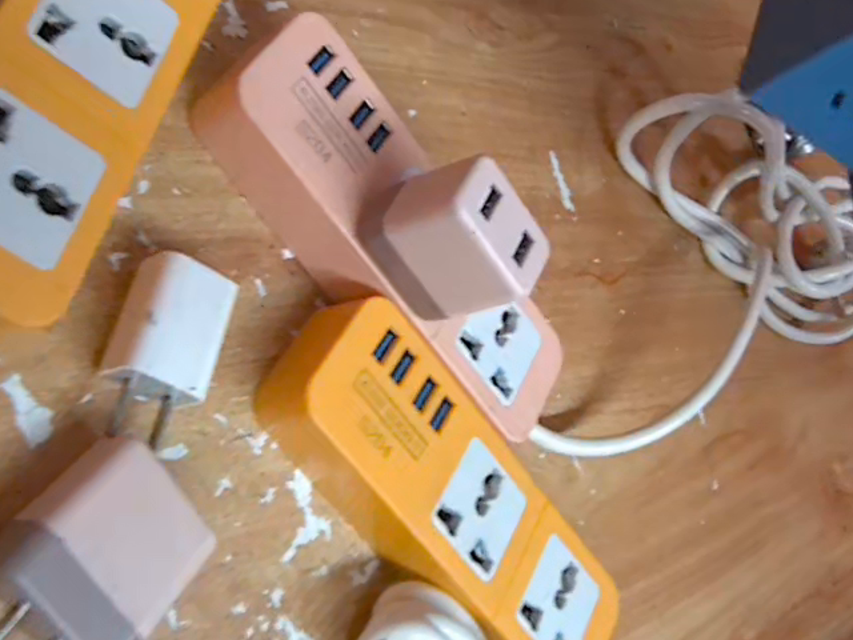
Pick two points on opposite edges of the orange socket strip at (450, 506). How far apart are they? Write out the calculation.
Actual size ≈ 5.5 cm
Edge pixels: (390, 558), (512, 454)
Size in the image = √((512 − 390)² + (558 − 454)²) = 160 px
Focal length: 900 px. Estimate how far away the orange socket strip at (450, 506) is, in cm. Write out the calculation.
Distance = focal length × actual size ÷ size in the image = 900 × 5.5 ÷ 160 = 30.9 cm
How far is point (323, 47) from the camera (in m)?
0.297
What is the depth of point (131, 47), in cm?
25.5
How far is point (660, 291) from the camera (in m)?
0.453
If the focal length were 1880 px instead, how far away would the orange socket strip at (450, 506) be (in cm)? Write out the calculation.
Distance = focal length × actual size ÷ size in the image = 1880 × 5.5 ÷ 160 = 64.6 cm
